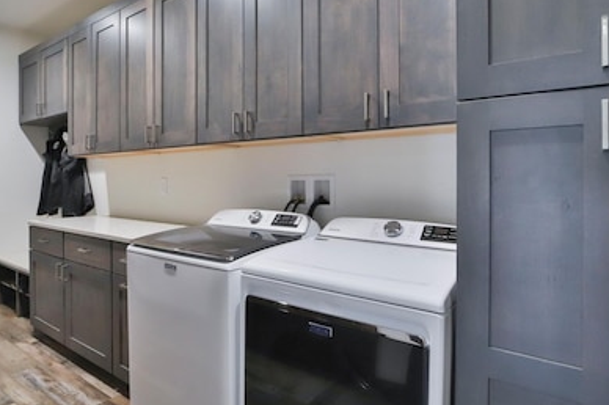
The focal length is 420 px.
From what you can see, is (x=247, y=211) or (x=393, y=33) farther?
(x=247, y=211)

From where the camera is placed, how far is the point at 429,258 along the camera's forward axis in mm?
1553

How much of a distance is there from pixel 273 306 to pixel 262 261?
0.55 feet

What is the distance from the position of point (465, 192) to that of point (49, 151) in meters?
3.97

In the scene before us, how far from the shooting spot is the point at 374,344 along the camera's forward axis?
126 cm

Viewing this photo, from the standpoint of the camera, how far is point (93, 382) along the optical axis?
2.44 meters

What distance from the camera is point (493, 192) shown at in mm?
1095

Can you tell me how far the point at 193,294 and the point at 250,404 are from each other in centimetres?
44

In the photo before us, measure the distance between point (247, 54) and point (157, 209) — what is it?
1.55m

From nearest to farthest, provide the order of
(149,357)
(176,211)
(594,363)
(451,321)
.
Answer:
(594,363)
(451,321)
(149,357)
(176,211)

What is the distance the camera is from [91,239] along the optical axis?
2391 millimetres

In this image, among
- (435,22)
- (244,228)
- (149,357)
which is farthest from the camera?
(244,228)

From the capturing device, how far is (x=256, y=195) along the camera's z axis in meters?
2.40

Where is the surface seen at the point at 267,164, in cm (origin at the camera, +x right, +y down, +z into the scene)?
(-22, -22, 235)

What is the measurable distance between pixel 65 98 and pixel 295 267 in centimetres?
271

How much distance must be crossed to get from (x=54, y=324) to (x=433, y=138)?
8.86 feet

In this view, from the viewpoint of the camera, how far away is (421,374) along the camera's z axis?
3.92 feet

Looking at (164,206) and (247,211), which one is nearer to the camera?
(247,211)

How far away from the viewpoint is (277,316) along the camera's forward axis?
144 centimetres

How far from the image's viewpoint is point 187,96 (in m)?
2.20

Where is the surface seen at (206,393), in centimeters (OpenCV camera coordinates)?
(-39, 73, 163)

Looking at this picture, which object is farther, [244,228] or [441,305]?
[244,228]

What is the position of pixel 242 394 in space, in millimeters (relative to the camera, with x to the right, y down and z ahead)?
(-239, 702, 1564)
